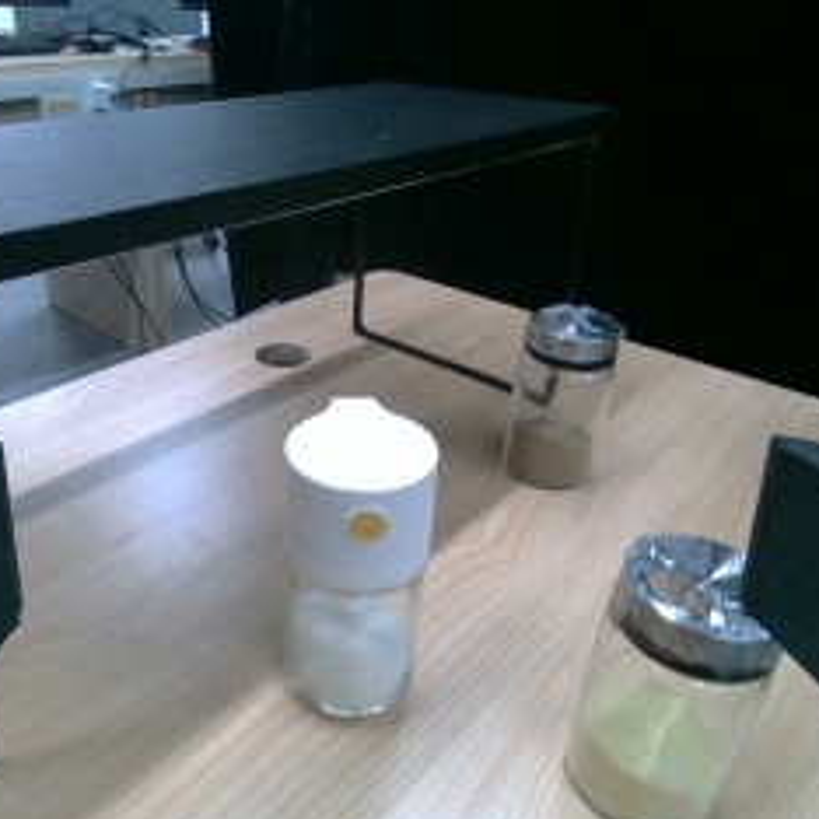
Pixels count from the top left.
Operator: If this image were projected onto a thin screen and watched from behind the screen, would the brown jar at 561,397 appear to the right or left of the white-capped jar at 358,558?
Robot: left
Operator: Tallying items from right to left across the image, does the yellow jar at 670,684 get tallied before the white-capped jar at 358,558?
Robot: yes
Operator: Imagine arms parked at each side of the frame. Which arm, left or right, would need to stretch less to reach the brown jar at 561,397?
Robot: right
Operator: Moving straight from the camera at a steady speed, which of the white-capped jar at 358,558 or the brown jar at 561,397 would be reached sooner?
Robot: the white-capped jar
